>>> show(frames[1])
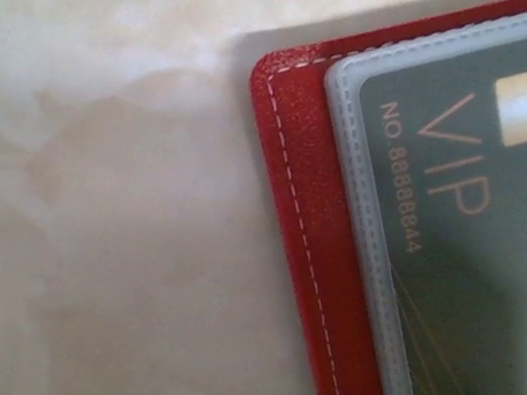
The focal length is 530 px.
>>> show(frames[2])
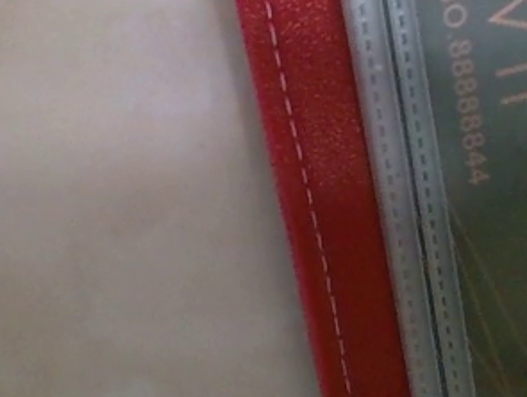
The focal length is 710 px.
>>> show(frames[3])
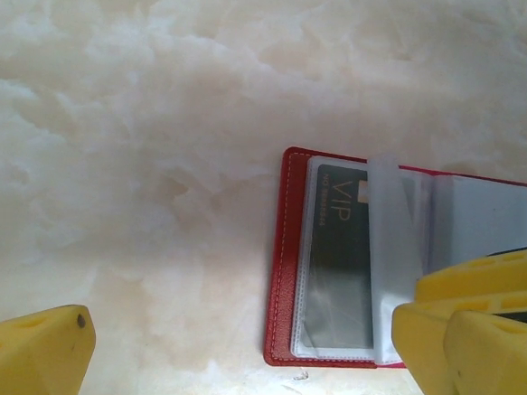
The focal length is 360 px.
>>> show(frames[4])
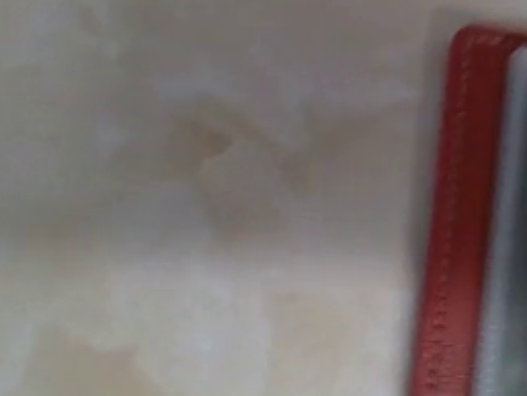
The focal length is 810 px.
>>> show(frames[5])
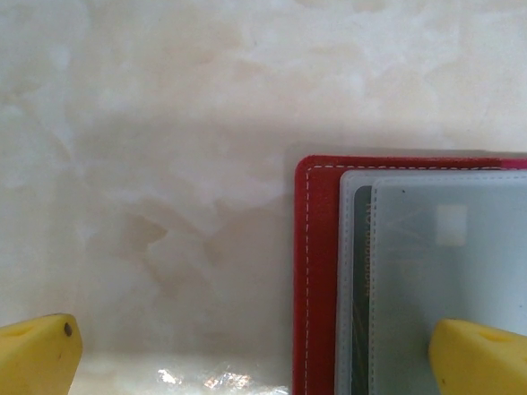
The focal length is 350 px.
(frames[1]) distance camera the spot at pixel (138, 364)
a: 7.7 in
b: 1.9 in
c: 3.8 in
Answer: c: 3.8 in
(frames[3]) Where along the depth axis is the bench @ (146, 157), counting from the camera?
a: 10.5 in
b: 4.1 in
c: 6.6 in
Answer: c: 6.6 in
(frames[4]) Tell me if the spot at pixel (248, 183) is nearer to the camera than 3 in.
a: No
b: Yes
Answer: a: No
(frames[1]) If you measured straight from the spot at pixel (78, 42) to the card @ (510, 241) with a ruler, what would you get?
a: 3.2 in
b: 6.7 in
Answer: a: 3.2 in
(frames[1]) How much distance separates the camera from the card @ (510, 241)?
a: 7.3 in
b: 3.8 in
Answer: b: 3.8 in
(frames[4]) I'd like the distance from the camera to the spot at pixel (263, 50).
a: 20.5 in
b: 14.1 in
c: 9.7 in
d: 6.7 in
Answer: d: 6.7 in
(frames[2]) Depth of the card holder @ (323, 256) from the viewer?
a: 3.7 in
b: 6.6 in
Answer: a: 3.7 in
